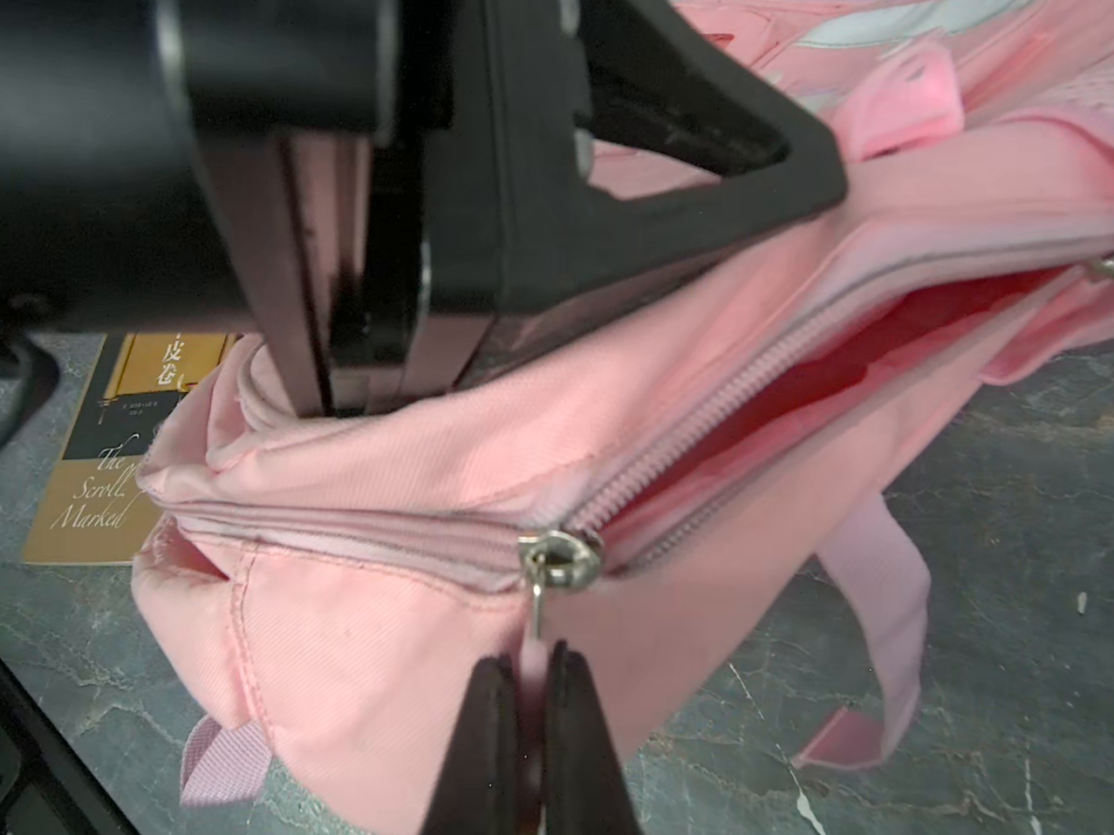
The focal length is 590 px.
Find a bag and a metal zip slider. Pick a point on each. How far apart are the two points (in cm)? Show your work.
Bag: pixel (1078, 164), depth: about 11.0 cm
Metal zip slider: pixel (561, 560), depth: about 9.0 cm
Gap across the image: about 11.7 cm
Depth gap = 11.0 - 9.0 = 2.0 cm
Total distance = sqrt(gap across the image^2 + depth gap^2) = sqrt(11.7^2 + 2.0^2) = 11.9 cm
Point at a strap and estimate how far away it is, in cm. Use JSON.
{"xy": [223, 763], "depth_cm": 30.6}
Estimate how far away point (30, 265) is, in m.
0.063
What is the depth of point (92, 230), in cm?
6.2
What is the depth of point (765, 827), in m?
0.251
